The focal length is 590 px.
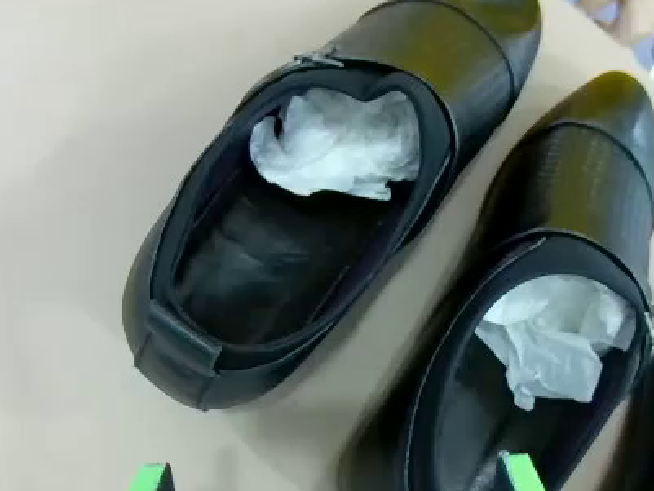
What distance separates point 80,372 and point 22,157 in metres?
0.109

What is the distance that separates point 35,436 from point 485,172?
252mm

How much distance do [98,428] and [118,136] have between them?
5.36 inches

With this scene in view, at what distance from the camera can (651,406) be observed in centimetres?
26.0

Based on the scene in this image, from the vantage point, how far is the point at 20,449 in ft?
0.747

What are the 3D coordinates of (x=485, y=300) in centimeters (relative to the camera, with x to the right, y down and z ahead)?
(5.2, 1.8, 18.8)

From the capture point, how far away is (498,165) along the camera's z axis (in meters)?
0.298

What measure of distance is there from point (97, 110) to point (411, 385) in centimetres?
19.8

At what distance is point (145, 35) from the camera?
0.285 m

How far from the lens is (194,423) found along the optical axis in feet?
0.801

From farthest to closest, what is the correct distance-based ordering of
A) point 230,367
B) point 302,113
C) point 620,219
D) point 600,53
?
point 600,53, point 620,219, point 302,113, point 230,367

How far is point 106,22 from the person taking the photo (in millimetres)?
283

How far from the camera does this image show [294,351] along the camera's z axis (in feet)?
0.577

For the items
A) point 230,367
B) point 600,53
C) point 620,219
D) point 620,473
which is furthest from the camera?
point 600,53

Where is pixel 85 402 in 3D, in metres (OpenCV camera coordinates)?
(-0.106, 0.067, 0.238)

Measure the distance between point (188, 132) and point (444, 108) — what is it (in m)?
0.134

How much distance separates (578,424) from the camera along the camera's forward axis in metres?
0.199

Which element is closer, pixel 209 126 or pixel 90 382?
pixel 90 382

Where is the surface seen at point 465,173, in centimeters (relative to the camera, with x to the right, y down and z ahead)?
(7.0, -3.7, 29.4)

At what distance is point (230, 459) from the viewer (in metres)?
0.243

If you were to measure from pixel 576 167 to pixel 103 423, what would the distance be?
0.235 m

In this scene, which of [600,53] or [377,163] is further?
[600,53]

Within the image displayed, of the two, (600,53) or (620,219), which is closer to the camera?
(620,219)
